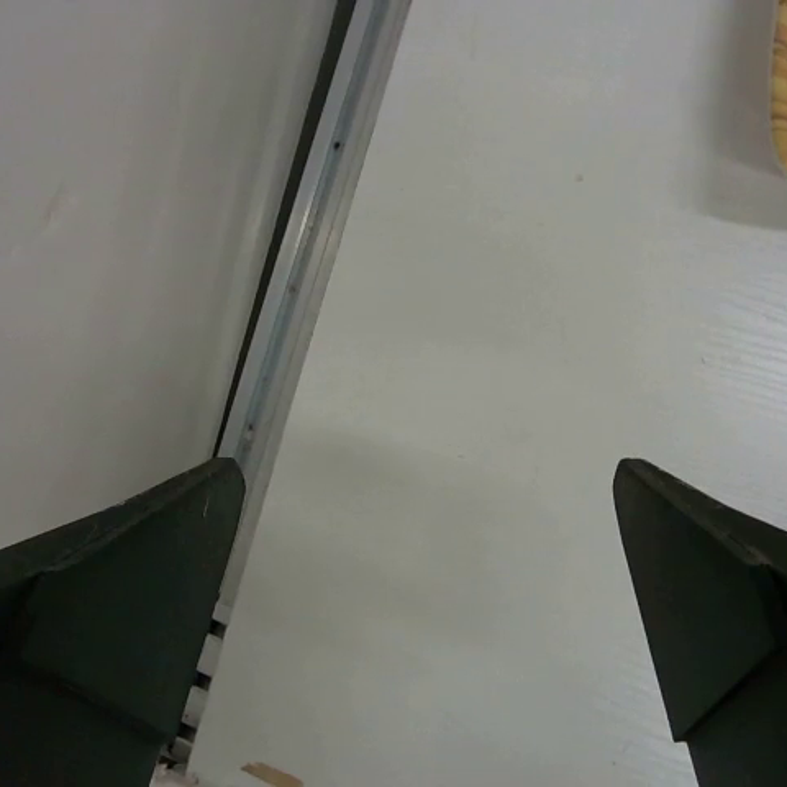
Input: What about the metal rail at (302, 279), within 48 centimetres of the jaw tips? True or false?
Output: true
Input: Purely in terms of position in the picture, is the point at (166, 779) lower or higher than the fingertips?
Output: lower
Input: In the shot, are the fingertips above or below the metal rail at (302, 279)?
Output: below
